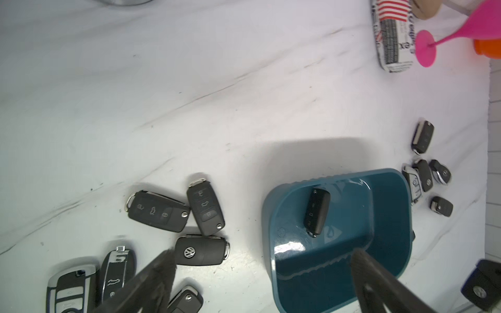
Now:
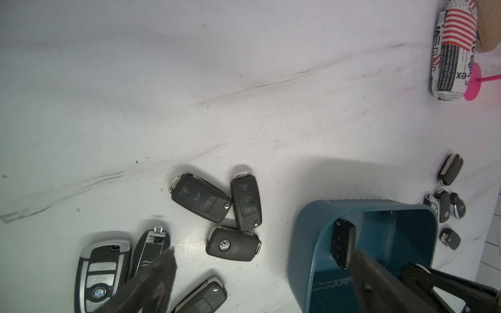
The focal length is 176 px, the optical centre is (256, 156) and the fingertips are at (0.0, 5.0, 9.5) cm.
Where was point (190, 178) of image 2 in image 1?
[144, 195]
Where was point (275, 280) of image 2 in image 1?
[255, 280]
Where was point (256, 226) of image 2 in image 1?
[219, 229]
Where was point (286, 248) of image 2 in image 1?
[259, 246]
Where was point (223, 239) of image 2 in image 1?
[187, 247]
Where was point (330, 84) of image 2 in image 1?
[272, 81]
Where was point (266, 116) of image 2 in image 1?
[212, 123]
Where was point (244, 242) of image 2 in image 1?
[210, 246]
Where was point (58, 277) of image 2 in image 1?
[31, 310]
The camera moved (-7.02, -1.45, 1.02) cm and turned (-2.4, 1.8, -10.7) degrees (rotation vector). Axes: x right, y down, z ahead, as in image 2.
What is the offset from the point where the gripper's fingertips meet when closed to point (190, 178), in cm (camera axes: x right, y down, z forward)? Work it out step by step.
Match in image 1: (144, 195)
Lens distortion: small
With the camera's turn undone = (144, 195) rotated by (2.4, -1.8, 10.7) degrees = (132, 166)
Shift in x = 132 − 190 = -58 px
Pixels from centre = 132 − 256 = -124 px
Depth = (focal length × move right − pixels from centre × move ahead) ÷ shift = (176 × (-7.02) − (-124) × 1.02) ÷ (-58) = (-1235.52 − (-126.48)) ÷ (-58) = -1109.04 ÷ (-58) = 19.1 cm
Right of the camera = (x − centre x) × depth ÷ focal length = (190 − 256) × 19.1 ÷ 176 = -7.2 cm
Down from the camera = (y − centre y) × depth ÷ focal length = (178 − 156) × 19.1 ÷ 176 = 2.4 cm
From the fingertips = (right, down, depth) − fingertips = (-7.2, 2.4, 19.1) − (0.0, 5.0, 9.5) = (-7.2, -2.6, 9.6) cm
Between the fingers? no
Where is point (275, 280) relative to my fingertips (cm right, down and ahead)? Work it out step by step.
Match in image 1: (255, 280)
Lens distortion: small
With the camera's turn undone = (255, 280) rotated by (2.4, -1.8, 10.7) degrees = (228, 267)
Shift in x = 228 − 275 = -47 px
Pixels from centre = 228 − 256 = -28 px
Depth = (focal length × move right − pixels from centre × move ahead) ÷ shift = (176 × (-7.02) − (-28) × 1.02) ÷ (-47) = (-1235.52 − (-28.56)) ÷ (-47) = -1206.96 ÷ (-47) = 25.7 cm
Right of the camera ≈ 2.8 cm
Down from the camera ≈ 17.0 cm
From the fingertips = (right, down, depth) − fingertips = (2.8, 17.0, 25.7) − (0.0, 5.0, 9.5) = (2.8, 12.0, 16.2) cm
Between the fingers? no
